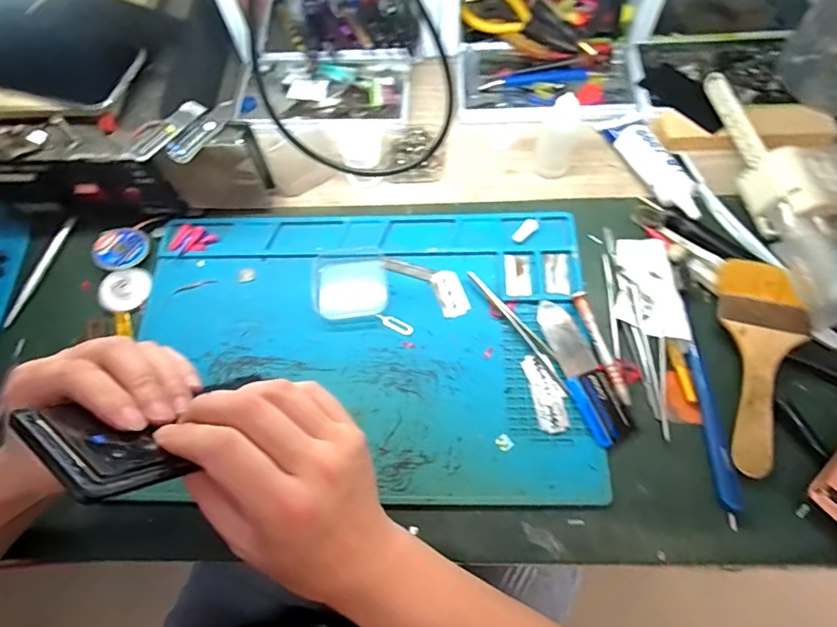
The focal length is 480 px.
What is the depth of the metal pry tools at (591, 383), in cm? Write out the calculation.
Edge pixels: (540, 302), (620, 441)
Physical size ≈ 12.6 cm
Size in the image = √((620 - 540)² + (441 - 302)²) = 160 px
Distance from the camera = focal length · physical size / size in the image = 480 · 12.6 / 160 = 37.8 cm
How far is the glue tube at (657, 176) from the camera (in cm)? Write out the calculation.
Edge pixels: (618, 127), (698, 219)
Physical size ≈ 11.3 cm
Size in the image = √((698 - 618)² + (219 - 127)²) = 122 px
Distance from the camera = focal length · physical size / size in the image = 480 · 11.3 / 122 = 44.5 cm
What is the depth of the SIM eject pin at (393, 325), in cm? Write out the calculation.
Edge pixels: (377, 315), (412, 333)
Physical size ≈ 3.3 cm
Size in the image = √((412 - 377)² + (333 - 315)²) = 39 px
Distance from the camera = focal length · physical size / size in the image = 480 · 3.3 / 39 = 40.6 cm
